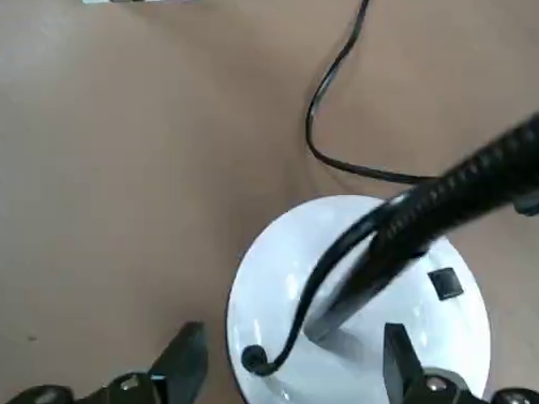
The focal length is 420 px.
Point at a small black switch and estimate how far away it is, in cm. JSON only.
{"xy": [444, 284], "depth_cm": 22.9}
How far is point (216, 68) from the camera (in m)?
0.279
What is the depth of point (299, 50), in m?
0.304
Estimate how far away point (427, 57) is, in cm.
33.4
